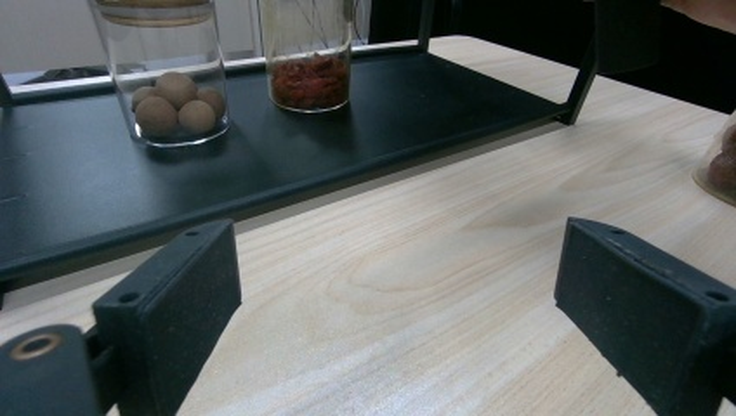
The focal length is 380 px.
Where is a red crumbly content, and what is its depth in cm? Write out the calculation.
Pixel: (309, 82)
Endpoints: (271, 82), (348, 82)
Apparent span = 348 - 271 = 77 px
Real span ≈ 5.8 cm
Distance from the camera = focal length · real span / apparent span = 380 · 5.8 / 77 = 28.6 cm
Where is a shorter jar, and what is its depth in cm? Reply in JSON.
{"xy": [714, 175], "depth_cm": 23.9}
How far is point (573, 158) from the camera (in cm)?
27.5
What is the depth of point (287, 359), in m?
0.135
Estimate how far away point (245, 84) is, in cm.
32.4
